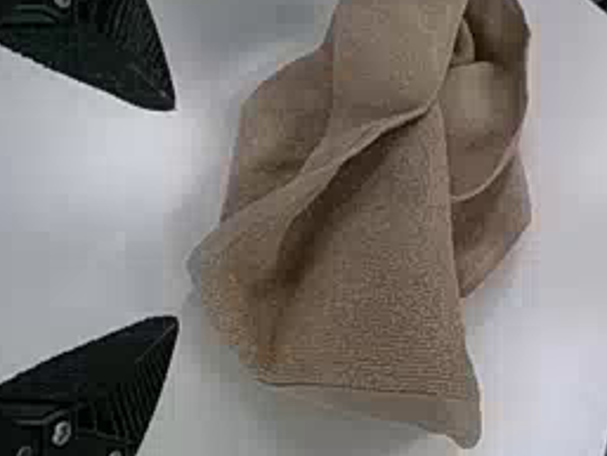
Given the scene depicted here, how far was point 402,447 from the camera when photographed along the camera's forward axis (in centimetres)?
28.5

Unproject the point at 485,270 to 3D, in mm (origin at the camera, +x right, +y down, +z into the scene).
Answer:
(118, 28, 322)

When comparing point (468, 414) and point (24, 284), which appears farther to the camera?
point (24, 284)

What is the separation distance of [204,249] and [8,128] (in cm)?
13.3

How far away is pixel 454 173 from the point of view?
1.098 feet

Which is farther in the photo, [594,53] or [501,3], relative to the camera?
[594,53]

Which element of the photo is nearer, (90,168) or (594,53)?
(90,168)

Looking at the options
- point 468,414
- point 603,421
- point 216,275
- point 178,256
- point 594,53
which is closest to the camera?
point 468,414

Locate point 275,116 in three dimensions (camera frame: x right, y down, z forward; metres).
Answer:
(-0.017, -0.072, 0.332)

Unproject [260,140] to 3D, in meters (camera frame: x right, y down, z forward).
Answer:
(-0.025, -0.055, 0.323)

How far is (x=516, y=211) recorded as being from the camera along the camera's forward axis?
34.7 cm

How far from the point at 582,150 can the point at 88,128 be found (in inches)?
16.50

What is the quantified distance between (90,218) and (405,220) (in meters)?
0.168

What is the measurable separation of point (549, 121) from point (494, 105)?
0.130 metres

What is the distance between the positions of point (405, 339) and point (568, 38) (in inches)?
19.11

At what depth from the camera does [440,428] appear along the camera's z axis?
23.7 centimetres

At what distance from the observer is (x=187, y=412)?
0.262m

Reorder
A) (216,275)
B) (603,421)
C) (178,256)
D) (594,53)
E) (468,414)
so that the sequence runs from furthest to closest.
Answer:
1. (594,53)
2. (603,421)
3. (178,256)
4. (216,275)
5. (468,414)

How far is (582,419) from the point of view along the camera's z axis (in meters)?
0.329

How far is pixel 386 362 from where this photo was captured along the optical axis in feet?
0.751

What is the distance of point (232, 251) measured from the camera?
26.3 centimetres

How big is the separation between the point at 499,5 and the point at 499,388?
0.287 m

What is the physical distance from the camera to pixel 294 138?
1.086ft
